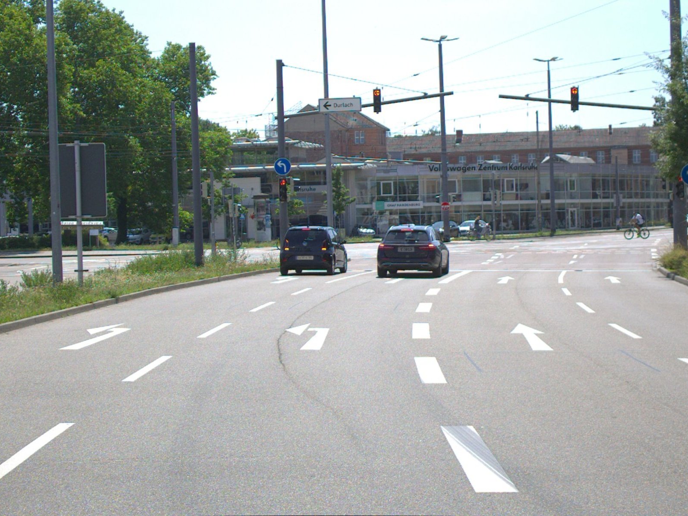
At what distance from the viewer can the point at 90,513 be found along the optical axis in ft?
26.3

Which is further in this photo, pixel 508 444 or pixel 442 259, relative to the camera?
pixel 442 259

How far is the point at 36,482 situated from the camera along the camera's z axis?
29.4 feet

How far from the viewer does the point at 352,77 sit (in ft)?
169

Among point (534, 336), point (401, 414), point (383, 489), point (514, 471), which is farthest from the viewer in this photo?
point (534, 336)

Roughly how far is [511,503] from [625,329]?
14.5m

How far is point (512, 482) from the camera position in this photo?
355 inches

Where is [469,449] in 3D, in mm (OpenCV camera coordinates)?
(877, 1333, 10313)

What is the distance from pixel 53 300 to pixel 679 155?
22.7m

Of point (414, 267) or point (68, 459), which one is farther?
point (414, 267)

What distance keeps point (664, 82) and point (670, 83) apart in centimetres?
23

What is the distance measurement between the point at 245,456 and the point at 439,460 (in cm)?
132

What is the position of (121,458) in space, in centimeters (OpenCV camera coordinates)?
(-150, 134, 989)

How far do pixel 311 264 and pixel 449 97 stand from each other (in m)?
10.7

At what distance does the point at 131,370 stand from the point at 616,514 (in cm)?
866

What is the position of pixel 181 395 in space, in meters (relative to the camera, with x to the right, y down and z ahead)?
(-1.50, 1.26, 13.59)

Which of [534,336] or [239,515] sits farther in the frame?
[534,336]

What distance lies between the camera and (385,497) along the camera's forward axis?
8494mm

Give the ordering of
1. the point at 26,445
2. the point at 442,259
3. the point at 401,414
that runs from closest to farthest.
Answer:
the point at 26,445 → the point at 401,414 → the point at 442,259

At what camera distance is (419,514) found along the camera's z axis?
316 inches

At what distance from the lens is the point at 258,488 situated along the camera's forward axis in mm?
8872

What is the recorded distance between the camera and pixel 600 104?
169 ft

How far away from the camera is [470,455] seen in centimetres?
1009
